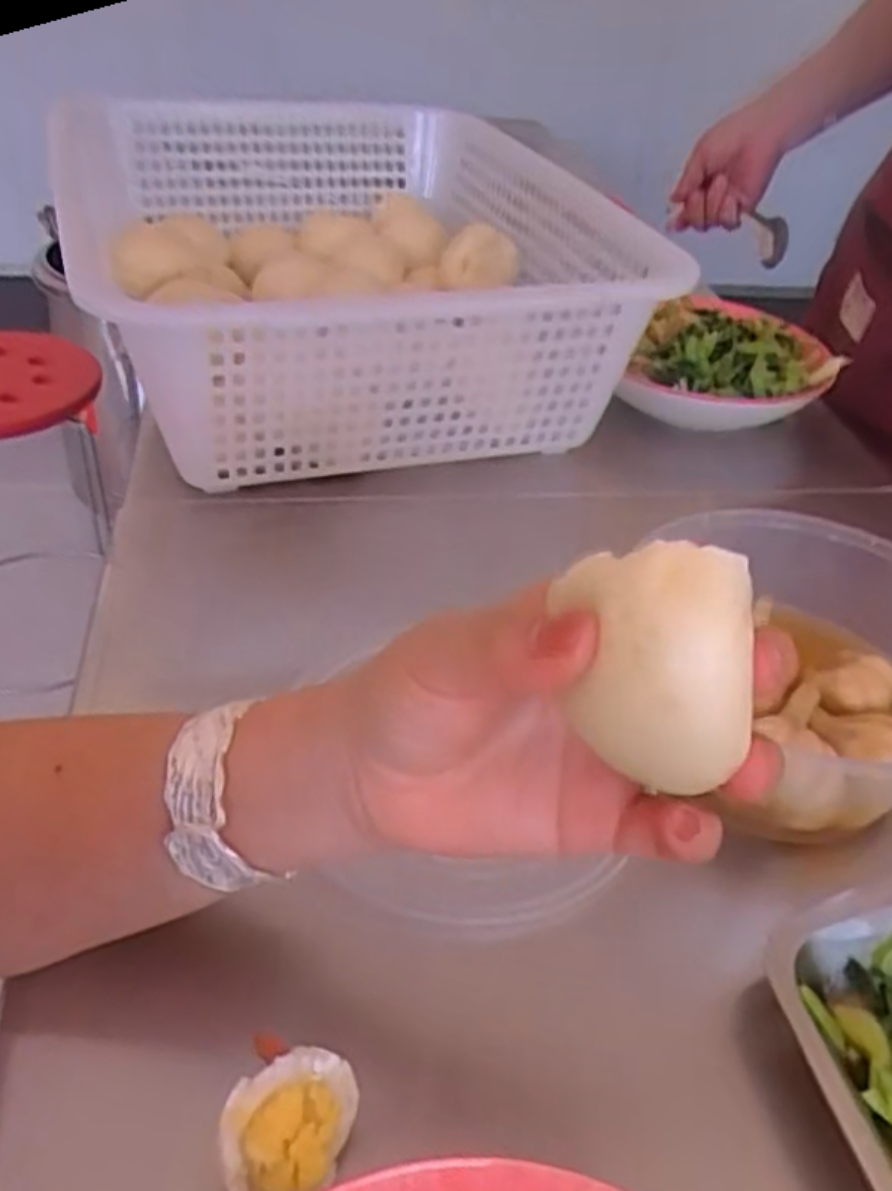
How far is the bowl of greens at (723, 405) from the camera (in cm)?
71.4
